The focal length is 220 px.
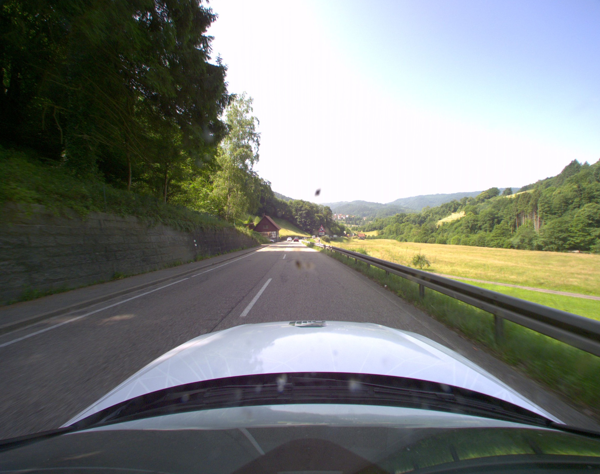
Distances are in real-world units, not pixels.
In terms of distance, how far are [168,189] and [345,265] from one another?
71.3 feet

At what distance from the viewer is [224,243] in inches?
813

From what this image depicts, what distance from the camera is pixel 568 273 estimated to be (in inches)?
1969

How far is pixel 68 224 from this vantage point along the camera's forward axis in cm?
676

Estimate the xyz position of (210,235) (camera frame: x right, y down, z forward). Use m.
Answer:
(-7.27, -0.01, 17.52)

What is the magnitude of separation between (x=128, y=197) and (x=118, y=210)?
168cm

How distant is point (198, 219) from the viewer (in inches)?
635

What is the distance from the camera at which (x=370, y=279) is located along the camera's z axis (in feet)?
25.9

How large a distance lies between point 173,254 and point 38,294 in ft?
21.1

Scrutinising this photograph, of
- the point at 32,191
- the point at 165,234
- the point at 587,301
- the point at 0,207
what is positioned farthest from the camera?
the point at 587,301

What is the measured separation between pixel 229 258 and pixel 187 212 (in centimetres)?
430

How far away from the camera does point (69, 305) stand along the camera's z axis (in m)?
4.97

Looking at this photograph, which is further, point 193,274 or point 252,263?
point 252,263

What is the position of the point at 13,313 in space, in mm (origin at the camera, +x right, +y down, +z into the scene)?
(-5758, 1511, 4444)

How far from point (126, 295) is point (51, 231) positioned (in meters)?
2.84

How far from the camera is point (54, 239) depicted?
20.7 ft

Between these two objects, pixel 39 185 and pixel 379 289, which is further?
pixel 39 185

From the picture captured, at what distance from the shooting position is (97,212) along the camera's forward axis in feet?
25.8

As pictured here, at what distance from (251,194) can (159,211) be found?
24.1 metres

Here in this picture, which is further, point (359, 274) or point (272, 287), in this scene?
point (359, 274)

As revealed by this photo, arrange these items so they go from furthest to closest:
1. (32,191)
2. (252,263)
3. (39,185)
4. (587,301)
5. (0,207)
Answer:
(587,301) → (252,263) → (39,185) → (32,191) → (0,207)

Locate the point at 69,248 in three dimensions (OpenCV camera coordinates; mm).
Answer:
(-6920, 372, 6620)

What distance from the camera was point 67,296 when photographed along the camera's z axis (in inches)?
223
